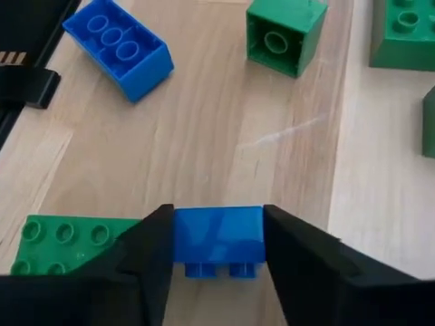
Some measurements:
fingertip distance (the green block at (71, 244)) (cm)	6.5
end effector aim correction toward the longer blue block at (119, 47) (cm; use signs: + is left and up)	5.1, 5.9
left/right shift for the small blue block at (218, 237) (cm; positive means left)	0.3
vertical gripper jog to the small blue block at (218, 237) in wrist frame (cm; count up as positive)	-0.2
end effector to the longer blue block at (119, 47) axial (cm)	6.9
